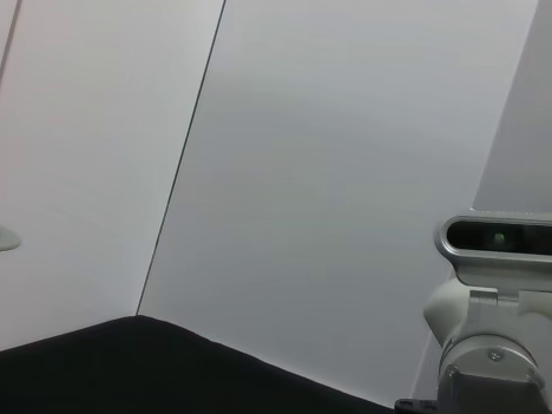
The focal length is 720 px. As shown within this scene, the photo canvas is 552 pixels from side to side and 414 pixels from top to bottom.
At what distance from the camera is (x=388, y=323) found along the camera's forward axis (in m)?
0.949

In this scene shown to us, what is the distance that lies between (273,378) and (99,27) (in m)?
0.492

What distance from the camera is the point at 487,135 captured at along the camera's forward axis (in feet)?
3.016

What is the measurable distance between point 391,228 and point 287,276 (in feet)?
0.505

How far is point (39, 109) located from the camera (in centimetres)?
71.8

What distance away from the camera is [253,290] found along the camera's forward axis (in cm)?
98.3

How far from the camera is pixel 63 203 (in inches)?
31.29

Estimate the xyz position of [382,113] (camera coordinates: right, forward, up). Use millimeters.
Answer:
(139, 942, 121)

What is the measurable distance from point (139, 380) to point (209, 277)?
21.6 centimetres

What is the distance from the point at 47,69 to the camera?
0.711 meters

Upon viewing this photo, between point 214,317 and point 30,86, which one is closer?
point 30,86

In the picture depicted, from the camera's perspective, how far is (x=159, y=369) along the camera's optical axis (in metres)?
0.865

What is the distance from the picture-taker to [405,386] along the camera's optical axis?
3.109 ft

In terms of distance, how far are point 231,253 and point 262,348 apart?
138mm

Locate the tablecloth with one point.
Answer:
[155,411]

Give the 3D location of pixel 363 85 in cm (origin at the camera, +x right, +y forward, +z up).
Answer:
(11.4, 94.5, 15.9)
